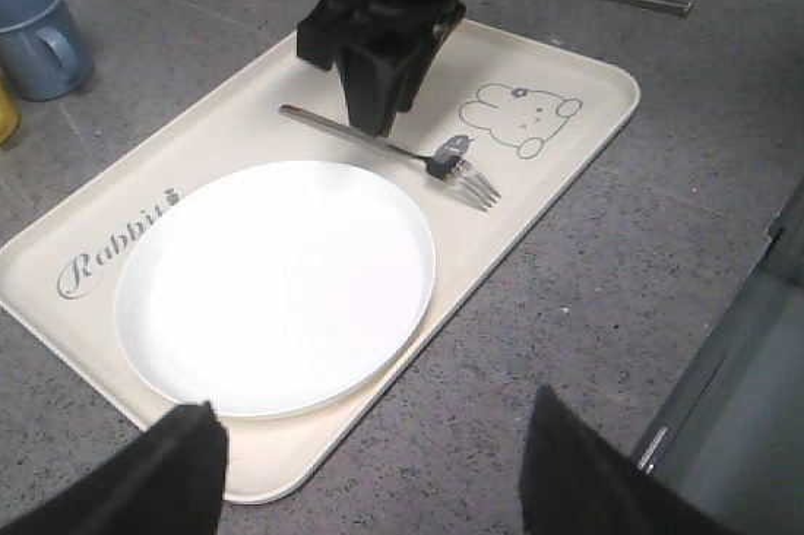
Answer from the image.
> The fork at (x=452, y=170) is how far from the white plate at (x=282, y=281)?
Looks like 5.1 in.
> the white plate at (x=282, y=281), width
7.1 in or so.
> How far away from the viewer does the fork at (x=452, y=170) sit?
Maybe 17.9 in.
